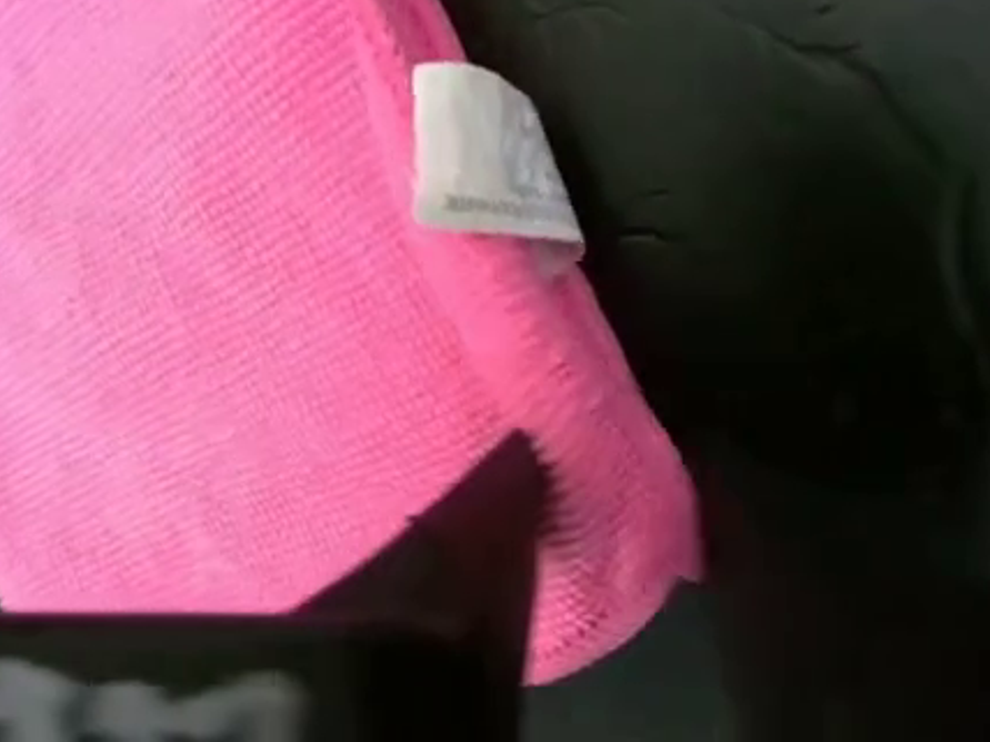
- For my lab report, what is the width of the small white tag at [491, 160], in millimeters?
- Around 17 millimeters
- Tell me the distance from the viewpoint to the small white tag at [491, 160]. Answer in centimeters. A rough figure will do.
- Around 9 centimeters
